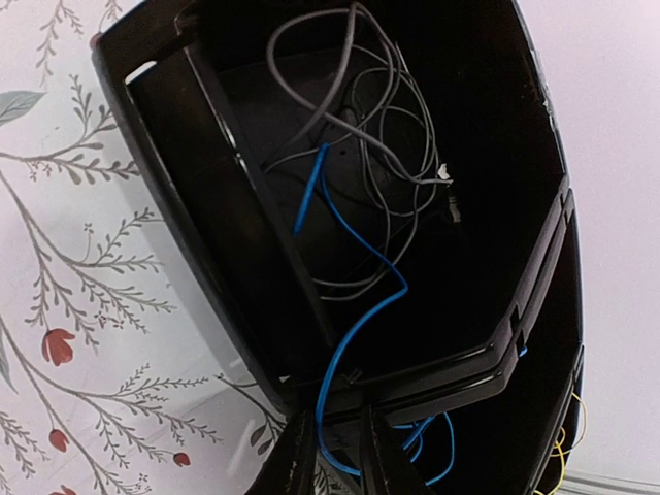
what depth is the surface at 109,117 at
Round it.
I'd estimate 0.09m.
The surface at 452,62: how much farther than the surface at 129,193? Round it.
Something like 0.07m.
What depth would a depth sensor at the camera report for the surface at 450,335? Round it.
Around 0.09m.
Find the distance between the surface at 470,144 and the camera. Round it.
Roughly 0.18m from the viewpoint.
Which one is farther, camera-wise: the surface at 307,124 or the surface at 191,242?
The surface at 307,124 sits farther back.
